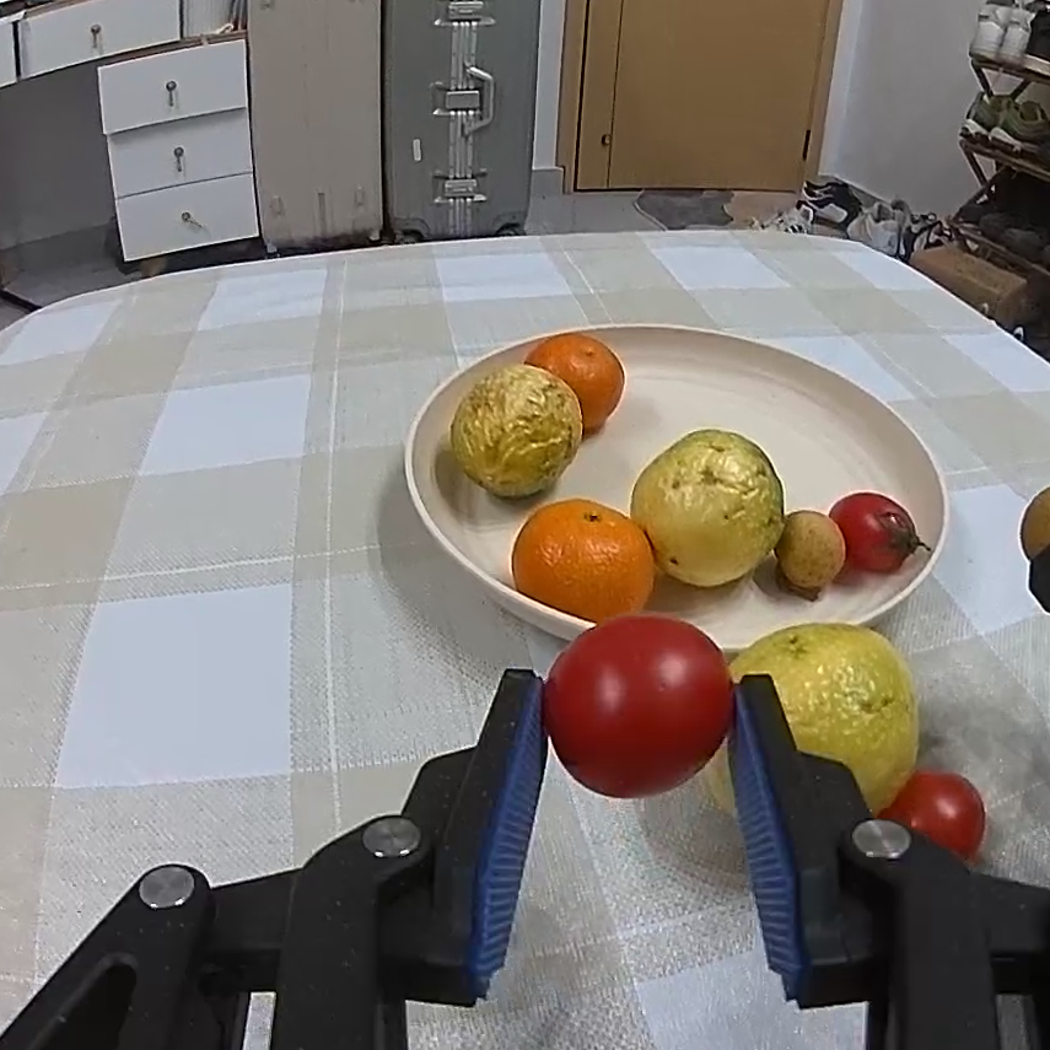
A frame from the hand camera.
If the image is split into two equal columns numbered 0 and 1 from the left, which holds the small brown fruit at (x=809, y=544), column 0 or column 1?
[A] column 0
[B] column 1
Answer:
B
If you kept only the pixel columns with index below width / 2, would the yellow fruit at (x=706, y=500) still be visible?
[A] no
[B] yes
Answer:
A
